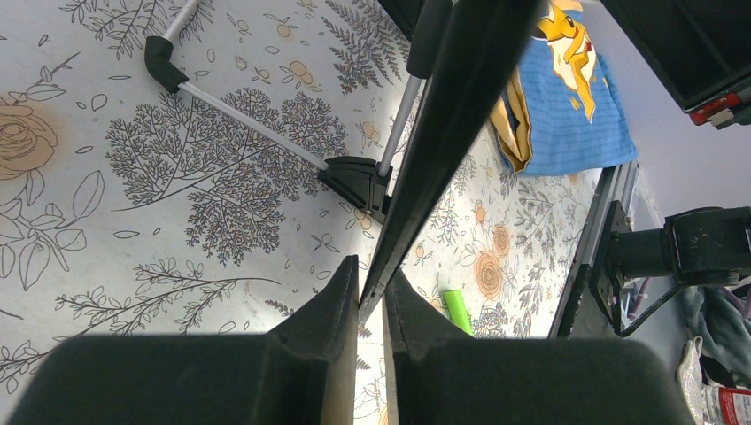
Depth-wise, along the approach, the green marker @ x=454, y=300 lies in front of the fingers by 2.0 inches.
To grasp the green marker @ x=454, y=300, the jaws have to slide right.
